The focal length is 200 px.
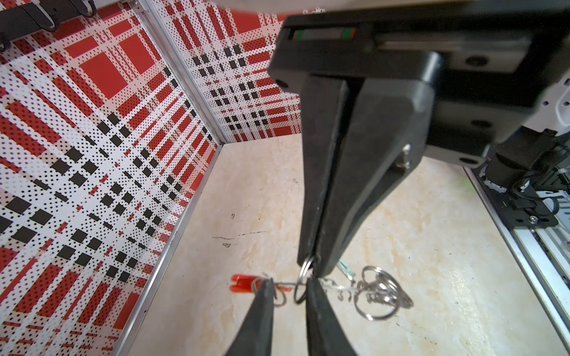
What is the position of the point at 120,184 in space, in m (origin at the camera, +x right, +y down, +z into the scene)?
(-0.396, 0.019, 0.470)

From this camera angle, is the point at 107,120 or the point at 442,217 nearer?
the point at 442,217

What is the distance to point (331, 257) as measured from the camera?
8.6 centimetres

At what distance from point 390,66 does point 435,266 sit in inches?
16.18

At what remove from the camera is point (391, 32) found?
0.234ft

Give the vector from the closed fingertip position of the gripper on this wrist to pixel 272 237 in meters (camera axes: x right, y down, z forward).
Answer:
(-0.037, 0.084, 0.377)

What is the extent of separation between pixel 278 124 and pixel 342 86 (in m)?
0.699

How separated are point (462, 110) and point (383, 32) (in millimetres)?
41

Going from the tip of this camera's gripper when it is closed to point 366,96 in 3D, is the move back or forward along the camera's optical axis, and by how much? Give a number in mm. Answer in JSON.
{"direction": "back", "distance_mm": 26}

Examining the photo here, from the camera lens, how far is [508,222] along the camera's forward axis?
0.363m

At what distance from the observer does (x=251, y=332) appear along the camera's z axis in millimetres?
63

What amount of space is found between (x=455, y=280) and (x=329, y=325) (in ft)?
1.304

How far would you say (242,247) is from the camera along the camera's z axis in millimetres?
475

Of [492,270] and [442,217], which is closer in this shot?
[492,270]

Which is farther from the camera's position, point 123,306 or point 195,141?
point 195,141

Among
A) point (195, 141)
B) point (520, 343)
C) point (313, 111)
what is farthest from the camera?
point (195, 141)

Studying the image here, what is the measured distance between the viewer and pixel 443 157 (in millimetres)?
103

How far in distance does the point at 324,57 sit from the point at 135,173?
584mm

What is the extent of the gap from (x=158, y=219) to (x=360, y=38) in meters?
0.646

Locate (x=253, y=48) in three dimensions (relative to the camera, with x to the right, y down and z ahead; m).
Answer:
(-0.103, -0.342, 0.576)

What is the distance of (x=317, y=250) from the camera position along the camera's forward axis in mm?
88

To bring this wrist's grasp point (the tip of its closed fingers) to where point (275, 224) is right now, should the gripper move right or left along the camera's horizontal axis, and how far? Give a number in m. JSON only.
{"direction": "left", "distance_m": 0.032}

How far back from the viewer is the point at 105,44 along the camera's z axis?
442 mm

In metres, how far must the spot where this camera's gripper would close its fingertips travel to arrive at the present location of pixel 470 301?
0.386

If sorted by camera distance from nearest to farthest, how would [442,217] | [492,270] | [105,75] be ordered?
1. [492,270]
2. [442,217]
3. [105,75]

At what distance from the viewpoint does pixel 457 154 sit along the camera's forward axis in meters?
0.093

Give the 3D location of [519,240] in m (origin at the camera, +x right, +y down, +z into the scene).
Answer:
(0.400, 0.105, 0.348)
